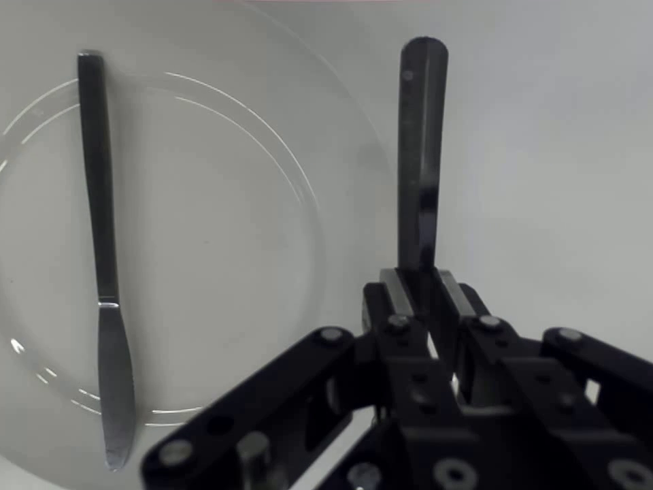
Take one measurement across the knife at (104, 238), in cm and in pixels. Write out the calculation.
Physical size ≈ 20.6 cm
Opposite edges: (90, 52), (122, 466)
Size in the image = √((122 − 90)² + (466 − 52)²) = 415 px
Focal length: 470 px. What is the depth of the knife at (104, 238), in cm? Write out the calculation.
Distance = focal length × physical size ÷ size in the image = 470 × 20.6 ÷ 415 = 23.3 cm
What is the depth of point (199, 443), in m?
0.08
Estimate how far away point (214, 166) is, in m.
0.23
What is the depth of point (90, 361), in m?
0.25
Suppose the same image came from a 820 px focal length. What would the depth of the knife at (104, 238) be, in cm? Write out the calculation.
Distance = focal length × physical size ÷ size in the image = 820 × 20.6 ÷ 415 = 40.7 cm
